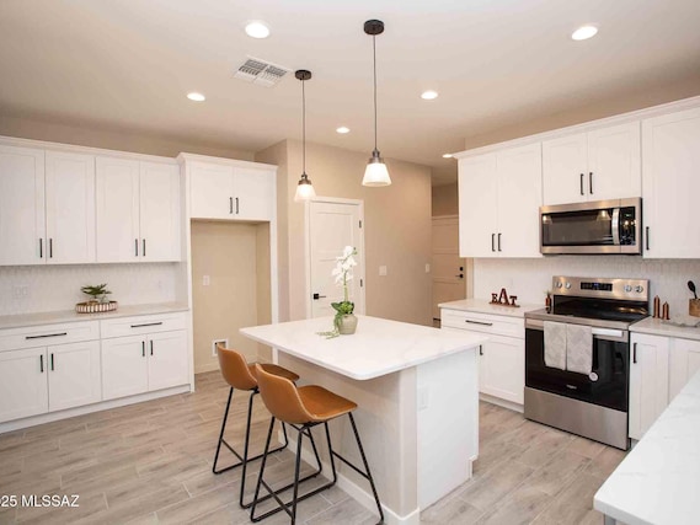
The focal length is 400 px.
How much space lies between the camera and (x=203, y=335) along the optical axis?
16.3 feet

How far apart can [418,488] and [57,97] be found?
3990 mm

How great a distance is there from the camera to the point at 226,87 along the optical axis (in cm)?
320

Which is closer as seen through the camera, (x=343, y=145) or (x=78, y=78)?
(x=78, y=78)

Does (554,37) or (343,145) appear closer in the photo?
(554,37)

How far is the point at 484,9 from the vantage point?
2117 millimetres

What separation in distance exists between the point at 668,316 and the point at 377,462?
8.26 ft

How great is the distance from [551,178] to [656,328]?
143 cm

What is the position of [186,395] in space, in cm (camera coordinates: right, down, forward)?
(-170, 139, 423)

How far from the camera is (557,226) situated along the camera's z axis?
11.0ft

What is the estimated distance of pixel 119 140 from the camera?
440 cm

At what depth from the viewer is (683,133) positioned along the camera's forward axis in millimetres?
2659

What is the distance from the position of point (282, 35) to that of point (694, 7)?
7.47ft

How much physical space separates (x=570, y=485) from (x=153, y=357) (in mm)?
3750

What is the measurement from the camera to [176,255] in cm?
445

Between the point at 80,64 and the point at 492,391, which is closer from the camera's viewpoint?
the point at 80,64

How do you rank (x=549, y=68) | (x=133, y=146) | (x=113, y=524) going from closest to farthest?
(x=113, y=524), (x=549, y=68), (x=133, y=146)

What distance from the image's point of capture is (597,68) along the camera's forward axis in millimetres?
2773

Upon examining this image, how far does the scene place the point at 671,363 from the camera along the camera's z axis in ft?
8.41

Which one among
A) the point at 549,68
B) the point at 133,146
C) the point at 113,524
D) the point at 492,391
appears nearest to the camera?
the point at 113,524

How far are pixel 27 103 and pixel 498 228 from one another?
432 centimetres

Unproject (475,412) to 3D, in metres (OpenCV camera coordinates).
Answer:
(0.80, 0.96, 2.51)

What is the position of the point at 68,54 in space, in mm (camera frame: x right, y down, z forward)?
(-1822, -1349, 2661)
